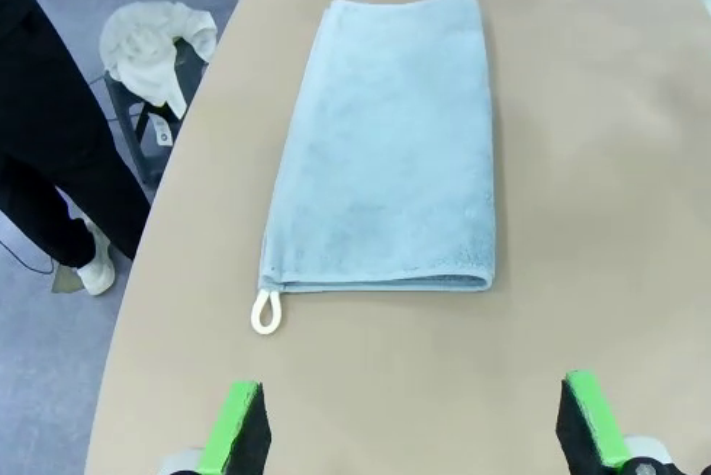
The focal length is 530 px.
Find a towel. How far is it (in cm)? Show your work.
Position in the image: (380, 206)
Opposite edges: (280, 165), (491, 160)
Size in the image = sqrt((491 - 280)**2 + (165 - 160)**2) = 211 px
Actual size ~ 17.6 cm
Distance = focal length * actual size / size in the image = 530 * 17.6 / 211 = 44.2 cm
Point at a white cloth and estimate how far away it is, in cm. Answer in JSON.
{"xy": [142, 31], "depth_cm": 120.0}
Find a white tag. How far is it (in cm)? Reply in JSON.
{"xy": [164, 127], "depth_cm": 133.1}
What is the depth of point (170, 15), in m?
1.238
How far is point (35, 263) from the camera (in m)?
1.420
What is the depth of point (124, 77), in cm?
119.7
